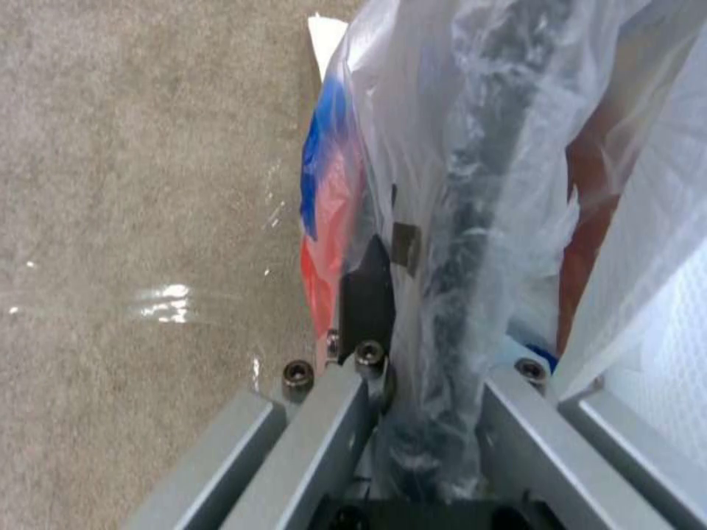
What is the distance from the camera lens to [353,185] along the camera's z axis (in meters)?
0.135

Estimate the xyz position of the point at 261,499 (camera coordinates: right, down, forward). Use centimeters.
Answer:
(-1.7, 3.2, 6.5)

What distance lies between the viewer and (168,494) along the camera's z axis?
0.213 feet

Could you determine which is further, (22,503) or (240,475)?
(22,503)

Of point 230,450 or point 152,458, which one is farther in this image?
point 152,458

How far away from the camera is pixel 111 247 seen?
0.405 metres

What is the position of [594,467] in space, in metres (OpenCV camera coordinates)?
(0.046, 0.029, 0.067)

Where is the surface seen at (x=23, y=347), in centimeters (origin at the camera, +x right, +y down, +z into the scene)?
(-34.6, 6.5, 37.4)

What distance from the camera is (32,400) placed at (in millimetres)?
366

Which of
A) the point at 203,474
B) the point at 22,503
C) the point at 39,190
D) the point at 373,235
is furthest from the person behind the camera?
the point at 39,190

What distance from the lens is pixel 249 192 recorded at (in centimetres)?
43.8

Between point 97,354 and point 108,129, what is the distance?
202mm

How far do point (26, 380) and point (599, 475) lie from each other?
492 mm

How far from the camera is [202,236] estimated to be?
0.421 meters

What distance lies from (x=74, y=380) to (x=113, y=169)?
0.183 m

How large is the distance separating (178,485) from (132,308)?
392mm

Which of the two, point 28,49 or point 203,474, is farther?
point 28,49

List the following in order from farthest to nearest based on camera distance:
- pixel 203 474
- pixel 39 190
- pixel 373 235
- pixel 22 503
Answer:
1. pixel 39 190
2. pixel 22 503
3. pixel 373 235
4. pixel 203 474

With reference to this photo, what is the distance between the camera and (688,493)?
2.48 inches

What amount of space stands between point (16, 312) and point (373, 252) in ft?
1.464

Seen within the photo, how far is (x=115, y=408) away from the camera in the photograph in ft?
1.228

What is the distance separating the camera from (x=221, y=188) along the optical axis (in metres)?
0.435

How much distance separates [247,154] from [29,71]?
0.270 metres
